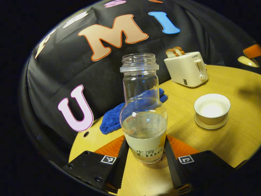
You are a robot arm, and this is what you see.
nearest pick (the teacup at x=212, y=107, the point at x=197, y=96) - The teacup at x=212, y=107
the point at x=191, y=128 compared to the point at x=154, y=117, nearer - The point at x=154, y=117
the point at x=94, y=144 z distance from camera - 302 mm
the point at x=156, y=144 depth value - 93 mm
deeper object, the point at x=169, y=117 vs the point at x=182, y=53 - The point at x=182, y=53
distance between the teacup at x=212, y=107 and the point at x=94, y=144 - 433 mm
